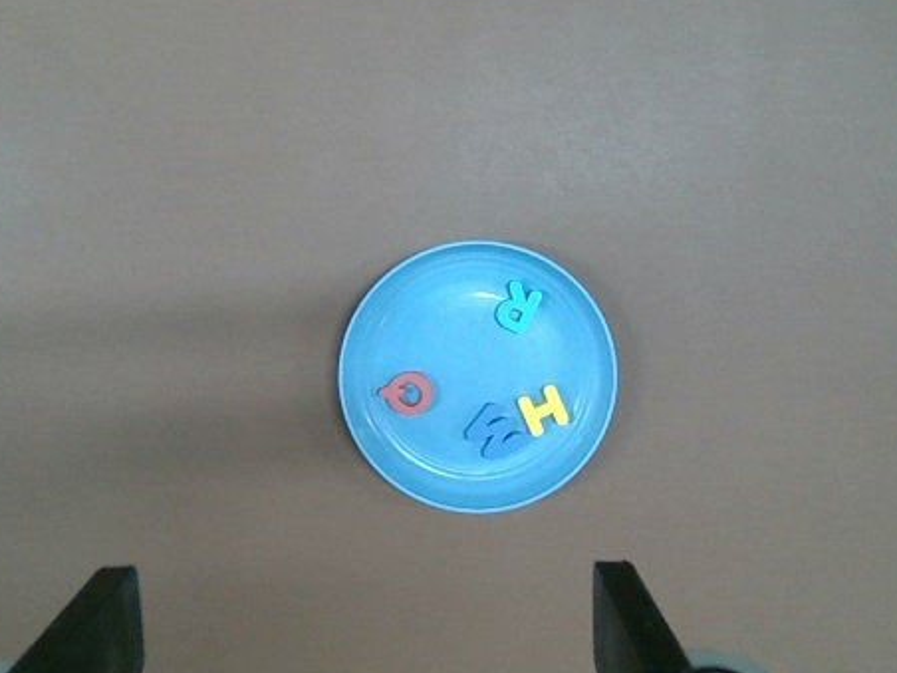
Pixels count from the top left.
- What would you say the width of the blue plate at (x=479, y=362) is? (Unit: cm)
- 19.6 cm
